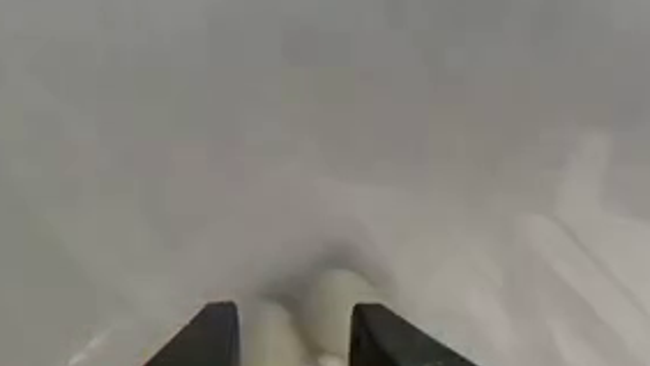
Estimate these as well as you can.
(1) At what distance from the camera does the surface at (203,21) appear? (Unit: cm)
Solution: It's 14 centimeters away.
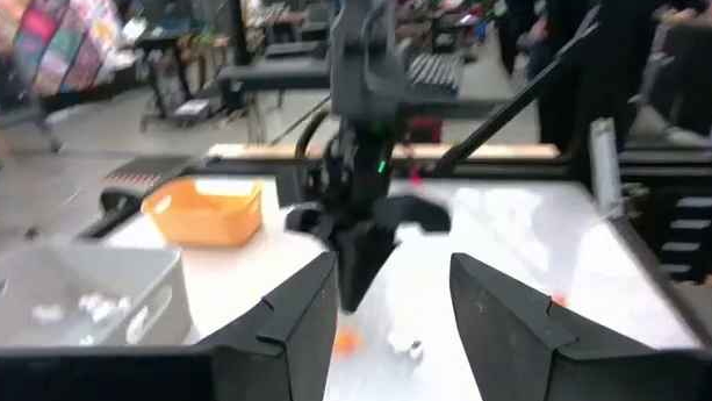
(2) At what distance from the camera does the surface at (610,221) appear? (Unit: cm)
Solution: It's 50 centimeters away.
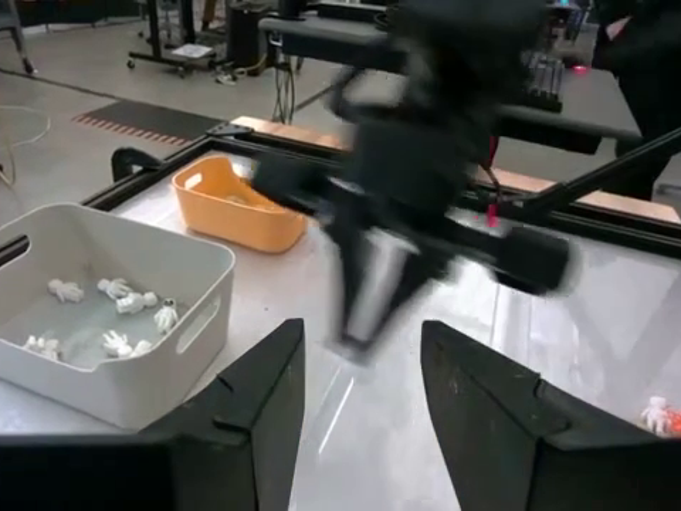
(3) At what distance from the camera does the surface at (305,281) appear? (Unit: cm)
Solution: It's 48 centimeters away.
